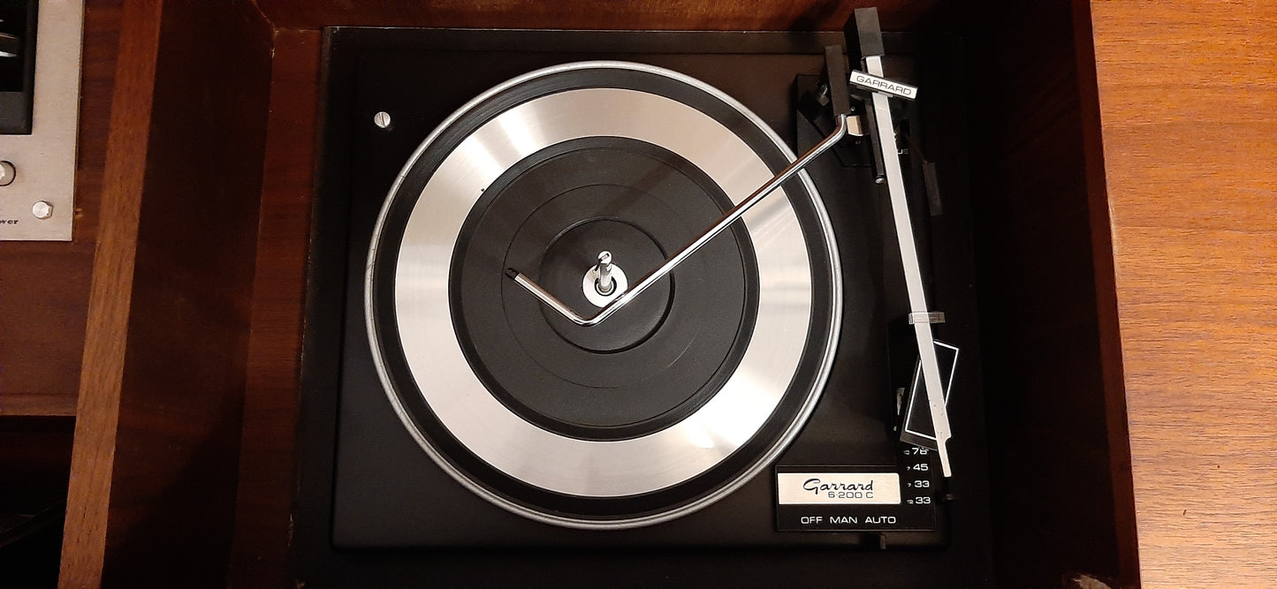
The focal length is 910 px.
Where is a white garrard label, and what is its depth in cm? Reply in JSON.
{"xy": [838, 488], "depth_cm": 50.8}
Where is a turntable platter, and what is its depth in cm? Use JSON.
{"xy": [637, 364], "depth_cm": 51.0}
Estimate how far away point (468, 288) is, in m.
0.518
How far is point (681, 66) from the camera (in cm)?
55.8
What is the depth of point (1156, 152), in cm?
40.8
